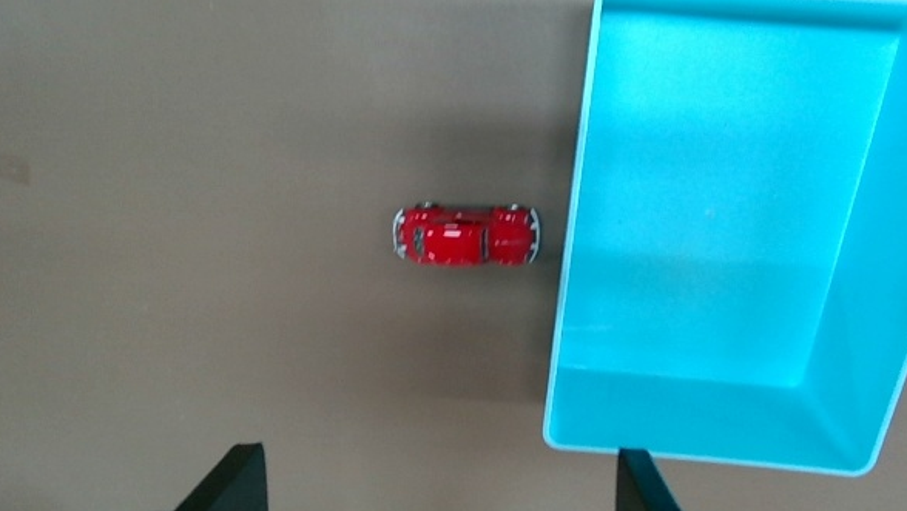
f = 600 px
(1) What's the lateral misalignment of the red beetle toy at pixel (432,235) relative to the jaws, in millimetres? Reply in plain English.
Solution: The sideways correction needed to align the end effector with the red beetle toy at pixel (432,235) is 27 mm left.
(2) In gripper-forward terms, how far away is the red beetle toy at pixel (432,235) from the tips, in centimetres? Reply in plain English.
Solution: For the fingertips to be even with the red beetle toy at pixel (432,235), the arm must advance 29.0 cm.
